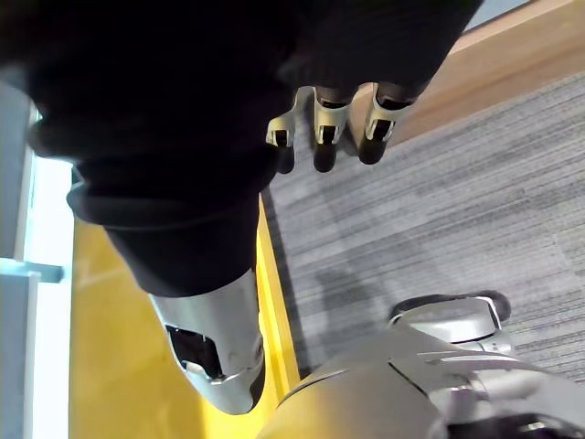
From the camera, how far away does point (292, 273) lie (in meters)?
0.657

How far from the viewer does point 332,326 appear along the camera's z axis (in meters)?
0.591

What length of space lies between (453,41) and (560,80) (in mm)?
723

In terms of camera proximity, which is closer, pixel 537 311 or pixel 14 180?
pixel 537 311

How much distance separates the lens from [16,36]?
0.124ft

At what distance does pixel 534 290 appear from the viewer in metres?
0.472

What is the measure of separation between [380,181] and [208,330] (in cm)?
61.1

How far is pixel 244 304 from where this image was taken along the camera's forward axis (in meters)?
0.080

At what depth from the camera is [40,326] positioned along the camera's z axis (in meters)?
0.810

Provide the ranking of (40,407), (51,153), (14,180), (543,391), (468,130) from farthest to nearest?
(14,180)
(40,407)
(468,130)
(543,391)
(51,153)

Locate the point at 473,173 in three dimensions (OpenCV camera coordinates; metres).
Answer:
(0.375, -0.109, 0.553)

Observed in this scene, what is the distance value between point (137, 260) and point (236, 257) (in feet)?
0.072

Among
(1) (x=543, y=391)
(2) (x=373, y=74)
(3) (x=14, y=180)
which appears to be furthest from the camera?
(3) (x=14, y=180)

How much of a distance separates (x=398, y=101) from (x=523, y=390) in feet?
0.473

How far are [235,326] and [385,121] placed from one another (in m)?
0.123

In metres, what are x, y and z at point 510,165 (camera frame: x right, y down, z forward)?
(0.433, -0.119, 0.531)

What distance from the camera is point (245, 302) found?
0.080m

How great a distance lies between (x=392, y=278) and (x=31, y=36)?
601mm

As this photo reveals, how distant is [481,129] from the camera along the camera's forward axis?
0.567 m

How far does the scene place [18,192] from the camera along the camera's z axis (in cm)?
88.9

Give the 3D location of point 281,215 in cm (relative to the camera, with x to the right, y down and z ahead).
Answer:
(-0.8, -3.3, 70.8)

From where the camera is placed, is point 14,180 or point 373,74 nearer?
point 373,74

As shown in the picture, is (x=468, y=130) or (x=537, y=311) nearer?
(x=537, y=311)
